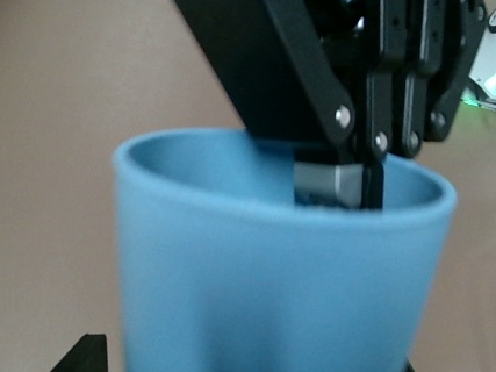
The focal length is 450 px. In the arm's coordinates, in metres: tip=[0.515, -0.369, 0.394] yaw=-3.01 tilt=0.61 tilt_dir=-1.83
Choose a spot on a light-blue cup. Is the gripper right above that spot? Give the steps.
Light-blue cup: at (272, 312)
Where the gripper would land: (241, 345)
Gap right in the image: about -0.006 m (as if seen from straight overhead; perspective puts the point's pixel right of the landing spot)
Gap up in the image: about -0.001 m
Image right, in the arm's axes = (cos(yaw), sin(yaw)) = (cos(-3.01), sin(-3.01)) = (-0.991, -0.131)
Image up, in the arm's axes = (-sin(yaw), cos(yaw)) = (0.131, -0.991)
Move = gap right * image right + gap up * image up = -0.006 * (-0.991, -0.131) + (-0.001) * (0.131, -0.991) = (0.006, 0.002) m
Goal = tip + move = (0.515, -0.369) + (0.006, 0.002) = (0.521, -0.367) m
Length of the move = sqrt(0.006^2 + 0.002^2) = 0.006 m
Lined up (within 0.02 m)? 0.006 < 0.02, so yes
